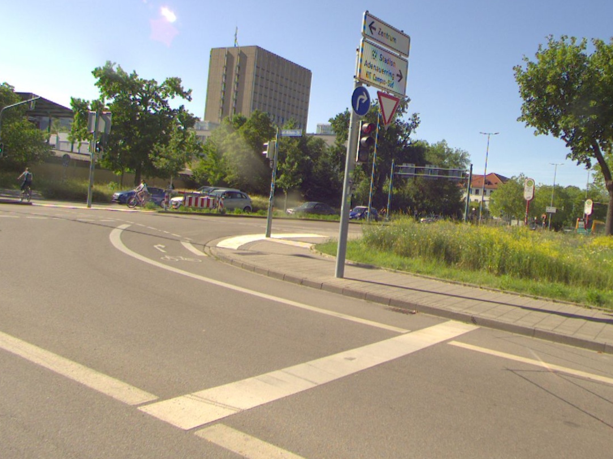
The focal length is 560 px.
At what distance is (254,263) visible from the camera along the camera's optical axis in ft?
41.8

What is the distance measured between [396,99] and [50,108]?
240ft

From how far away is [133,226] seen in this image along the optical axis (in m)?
18.3

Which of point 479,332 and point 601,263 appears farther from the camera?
point 601,263

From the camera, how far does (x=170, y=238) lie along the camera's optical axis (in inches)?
647

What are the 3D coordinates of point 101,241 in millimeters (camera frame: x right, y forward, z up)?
(-5011, 14273, -282)

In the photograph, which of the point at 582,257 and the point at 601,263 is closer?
the point at 601,263

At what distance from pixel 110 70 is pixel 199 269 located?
1772 inches

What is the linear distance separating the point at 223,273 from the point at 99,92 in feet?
167

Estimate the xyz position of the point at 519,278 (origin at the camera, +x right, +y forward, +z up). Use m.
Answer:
(5.00, 12.75, -1.12)

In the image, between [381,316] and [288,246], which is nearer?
[381,316]

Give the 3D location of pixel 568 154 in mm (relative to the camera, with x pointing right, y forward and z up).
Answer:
(11789, 24114, 3240)

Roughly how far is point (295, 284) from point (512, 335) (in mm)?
4424

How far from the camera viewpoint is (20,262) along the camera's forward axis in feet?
32.6

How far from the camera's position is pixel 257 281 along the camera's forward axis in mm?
10888

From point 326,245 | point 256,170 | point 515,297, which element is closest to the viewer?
point 515,297

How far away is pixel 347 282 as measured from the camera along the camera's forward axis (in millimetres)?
11067

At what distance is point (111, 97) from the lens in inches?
2121

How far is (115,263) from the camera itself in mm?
11224

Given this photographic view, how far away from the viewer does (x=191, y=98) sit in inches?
2215

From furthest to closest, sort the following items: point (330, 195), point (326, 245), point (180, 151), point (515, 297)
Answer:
1. point (330, 195)
2. point (180, 151)
3. point (326, 245)
4. point (515, 297)

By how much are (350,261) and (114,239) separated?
6114mm

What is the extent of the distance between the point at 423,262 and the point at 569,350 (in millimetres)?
6360
